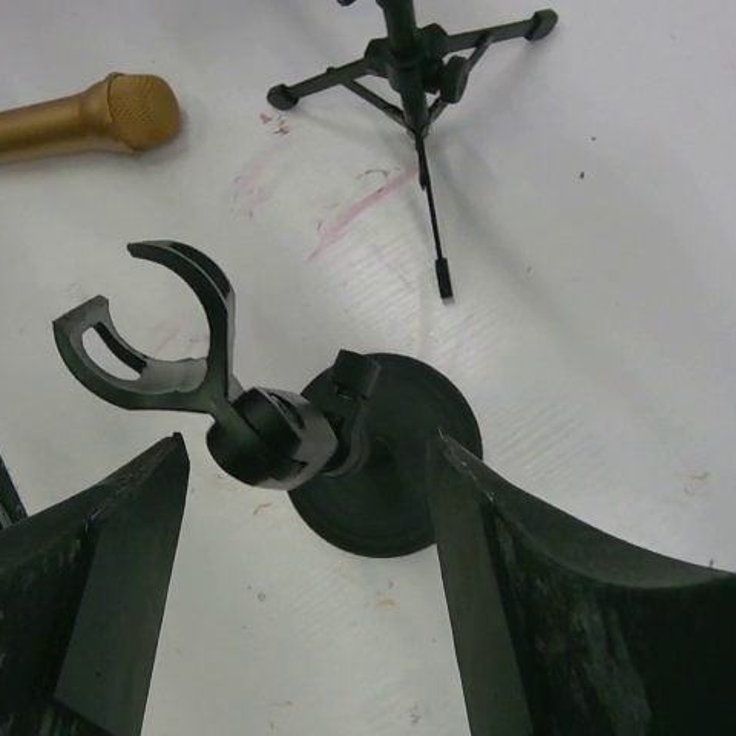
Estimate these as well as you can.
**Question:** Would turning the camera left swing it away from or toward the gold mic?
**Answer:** Toward

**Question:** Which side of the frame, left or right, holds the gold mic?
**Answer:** Left

